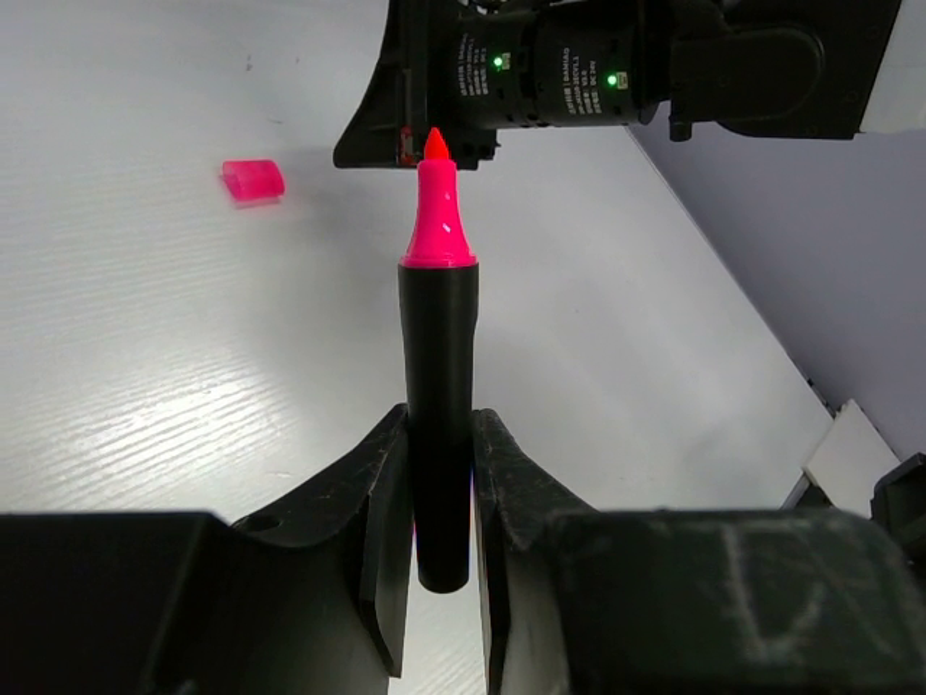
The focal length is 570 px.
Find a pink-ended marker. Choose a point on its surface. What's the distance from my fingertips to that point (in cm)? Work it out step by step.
Where the fingertips would meet: at (444, 417), depth ≈ 14.9 cm
Pink-ended marker: at (439, 268), depth ≈ 11.1 cm
Forward = object depth - fingertip depth = 11.1 - 14.9 = -3.8 cm
Right of the fingertips ≈ 0.0 cm
Down from the fingertips ≈ -3.3 cm
Distance = √(forward² + right² + down²) = √((-3.8)² + 0.0² + (-3.3)²) = 5.0 cm
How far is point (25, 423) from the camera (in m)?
0.241
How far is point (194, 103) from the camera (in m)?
0.366
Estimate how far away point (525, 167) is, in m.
0.539
